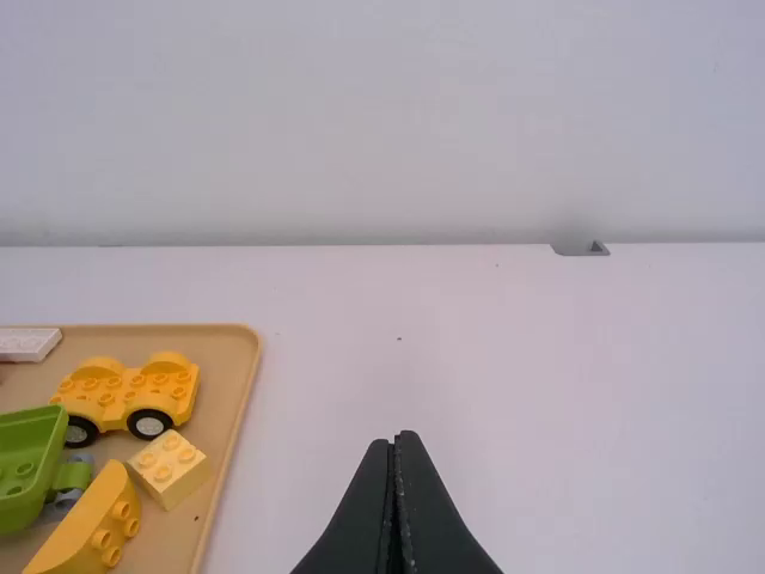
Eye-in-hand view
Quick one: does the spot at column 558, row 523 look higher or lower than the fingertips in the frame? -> Lower.
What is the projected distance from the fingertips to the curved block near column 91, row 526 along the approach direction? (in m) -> 0.090 meters.
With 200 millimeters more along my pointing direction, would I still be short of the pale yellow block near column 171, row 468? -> No.
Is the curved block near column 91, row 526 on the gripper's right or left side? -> Left.
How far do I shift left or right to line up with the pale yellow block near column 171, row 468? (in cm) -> Left: 13.3 centimeters.
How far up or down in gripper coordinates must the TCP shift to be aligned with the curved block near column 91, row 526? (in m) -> Down: 0.141 meters.
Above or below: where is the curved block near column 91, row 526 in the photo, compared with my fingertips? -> Below.
